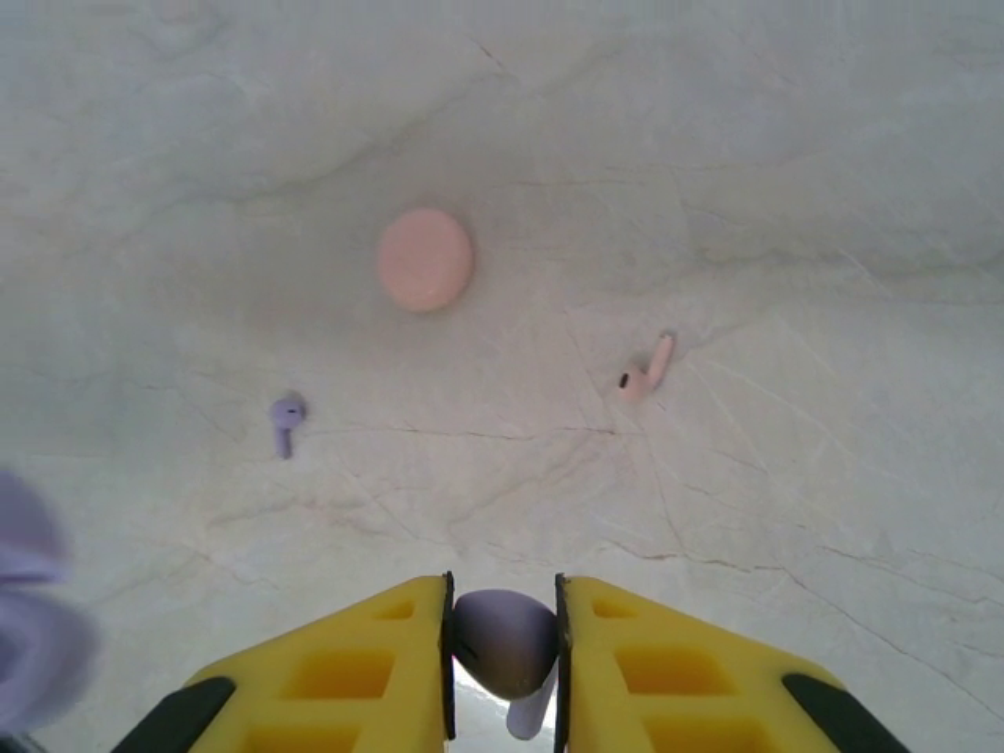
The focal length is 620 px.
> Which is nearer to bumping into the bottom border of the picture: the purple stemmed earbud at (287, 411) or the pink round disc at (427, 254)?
the purple stemmed earbud
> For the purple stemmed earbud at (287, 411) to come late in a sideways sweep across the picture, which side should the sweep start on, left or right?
right
